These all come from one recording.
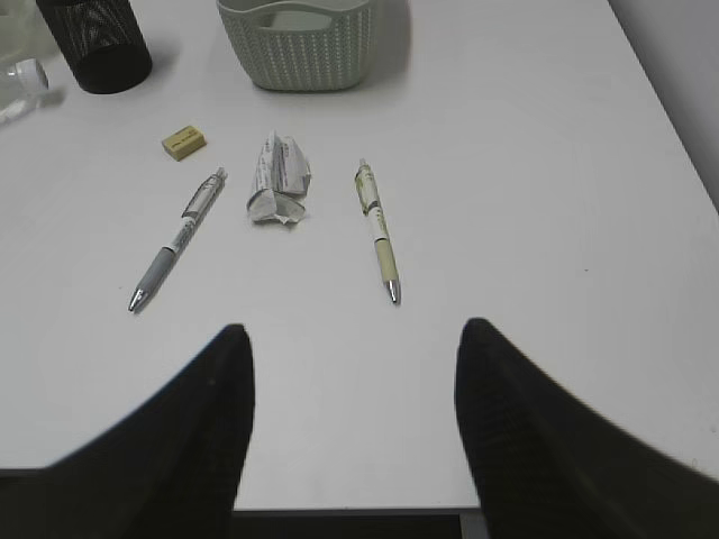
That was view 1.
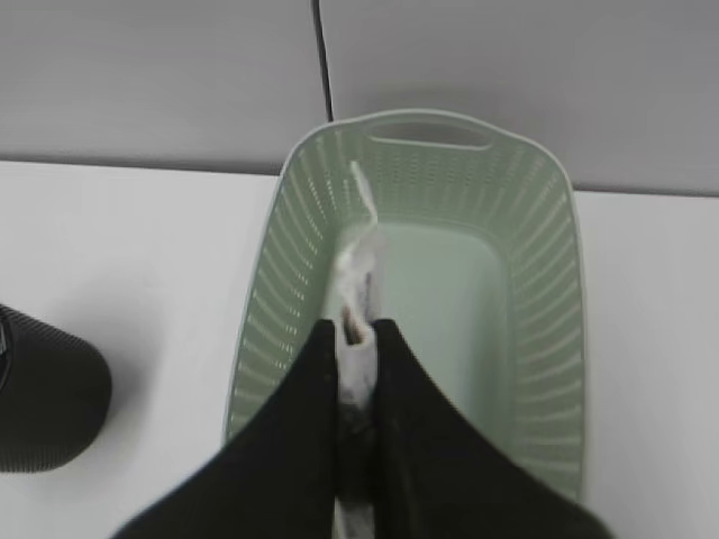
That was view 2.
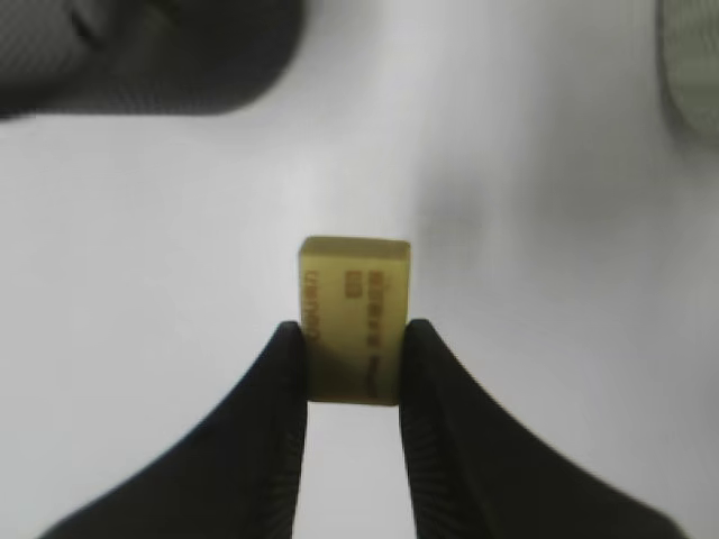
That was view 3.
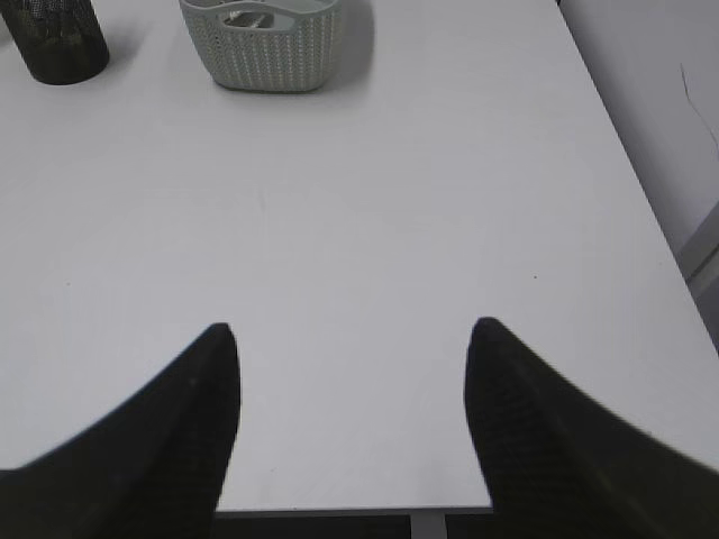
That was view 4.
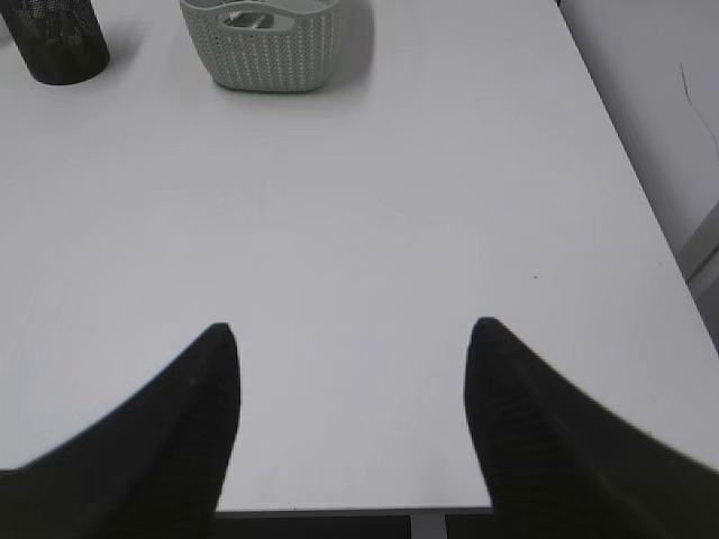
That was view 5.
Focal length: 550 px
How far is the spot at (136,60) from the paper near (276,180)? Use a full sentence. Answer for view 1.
From the spot at (136,60) to the paper near (276,180) it is 233 mm.
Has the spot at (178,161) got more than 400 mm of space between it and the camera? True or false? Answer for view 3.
false
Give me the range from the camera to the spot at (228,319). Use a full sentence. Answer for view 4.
In camera coordinates, the spot at (228,319) has a depth of 376 mm.
